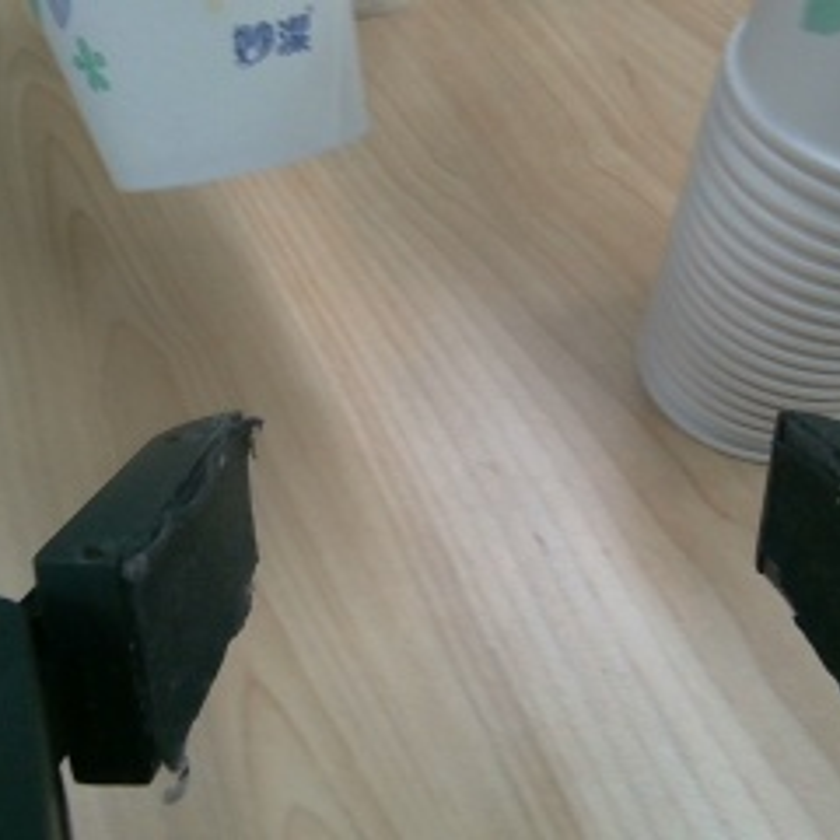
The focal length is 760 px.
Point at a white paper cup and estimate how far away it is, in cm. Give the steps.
Position in the image: (215, 82)
Endpoints: (75, 94), (362, 94)
Size in pixels = 362 − 75 = 287 px
Real size ≈ 5.1 cm
Distance = focal length × real size ÷ size in pixels = 760 × 5.1 ÷ 287 = 13.5 cm
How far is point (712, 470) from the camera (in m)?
0.21
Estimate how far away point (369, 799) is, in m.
0.17
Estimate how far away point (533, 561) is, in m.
0.20
